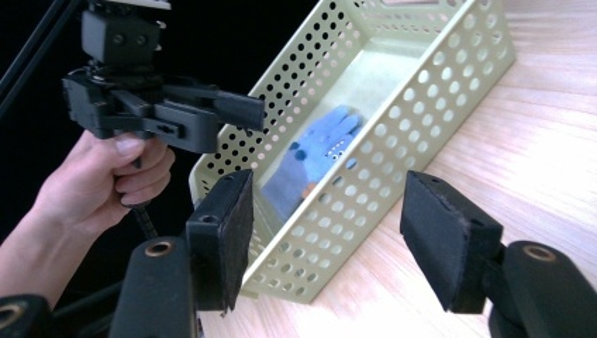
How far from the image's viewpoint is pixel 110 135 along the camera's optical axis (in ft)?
0.740

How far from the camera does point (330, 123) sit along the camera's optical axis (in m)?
0.337

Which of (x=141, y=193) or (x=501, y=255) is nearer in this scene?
(x=501, y=255)

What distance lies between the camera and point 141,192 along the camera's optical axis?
0.281 meters

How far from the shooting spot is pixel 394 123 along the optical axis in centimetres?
21.0

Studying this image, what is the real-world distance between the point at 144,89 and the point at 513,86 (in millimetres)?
280

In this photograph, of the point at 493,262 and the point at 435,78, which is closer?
the point at 493,262

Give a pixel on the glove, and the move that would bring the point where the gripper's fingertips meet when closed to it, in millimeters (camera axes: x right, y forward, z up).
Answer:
[317,158], offset (11, 200, 17)

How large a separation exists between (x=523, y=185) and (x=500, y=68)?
98 millimetres

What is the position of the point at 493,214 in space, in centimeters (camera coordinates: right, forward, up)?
(12.7, 19.8, -3.0)

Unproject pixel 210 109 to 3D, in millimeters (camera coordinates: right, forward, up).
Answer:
(-70, 244, 48)

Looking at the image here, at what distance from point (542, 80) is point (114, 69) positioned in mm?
313

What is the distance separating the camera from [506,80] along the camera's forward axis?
237 millimetres

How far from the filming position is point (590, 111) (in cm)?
18.8

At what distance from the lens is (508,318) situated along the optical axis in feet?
0.201

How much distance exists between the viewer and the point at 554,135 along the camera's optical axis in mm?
196

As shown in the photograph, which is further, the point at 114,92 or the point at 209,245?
the point at 114,92

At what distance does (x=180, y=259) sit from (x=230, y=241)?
1.3cm
